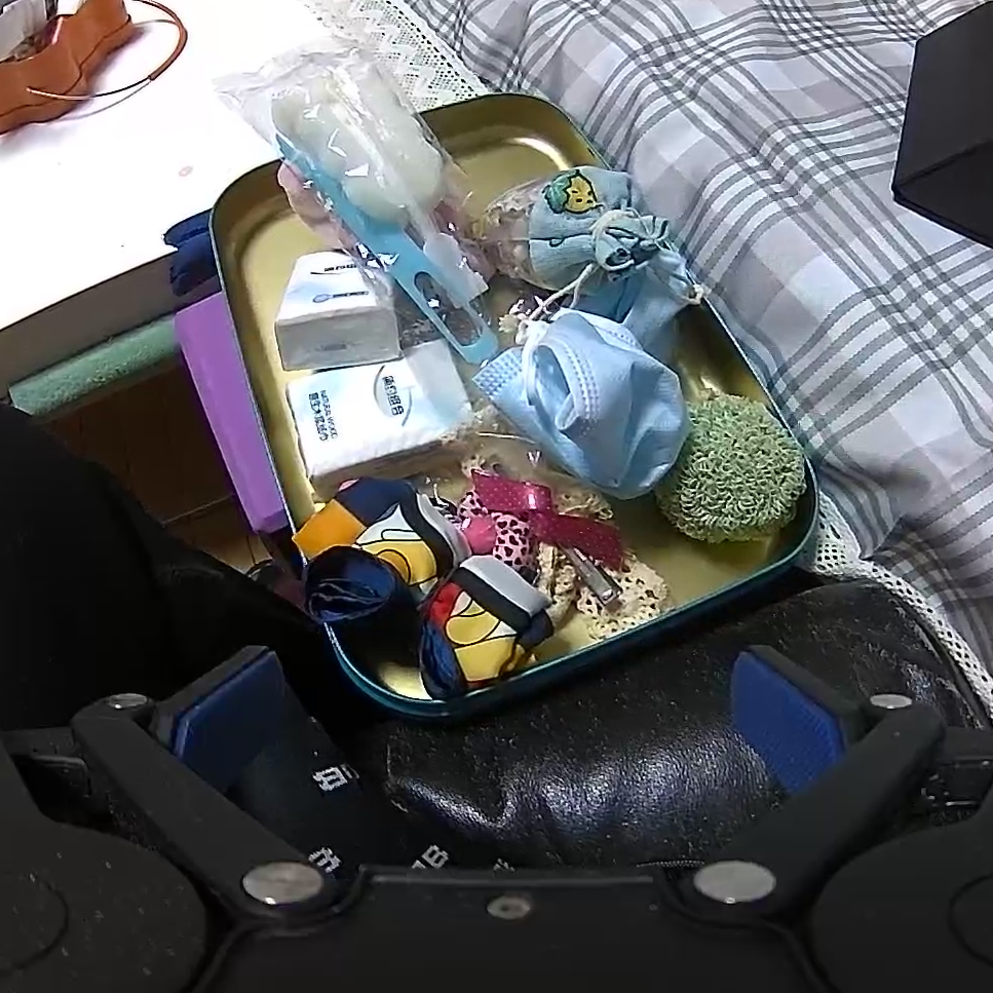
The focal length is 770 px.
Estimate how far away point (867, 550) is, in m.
0.291
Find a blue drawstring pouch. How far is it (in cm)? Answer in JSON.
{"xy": [597, 230], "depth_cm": 28.8}
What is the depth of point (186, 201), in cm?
42.6
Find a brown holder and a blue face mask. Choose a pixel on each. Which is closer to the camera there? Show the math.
Brown holder: at (35, 66), depth ≈ 43.8 cm
Blue face mask: at (597, 411), depth ≈ 24.2 cm
Compare the depths: 24.2 < 43.8
Closer: blue face mask
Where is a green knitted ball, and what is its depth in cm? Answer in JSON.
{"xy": [730, 478], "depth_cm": 27.9}
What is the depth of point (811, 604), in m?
0.277
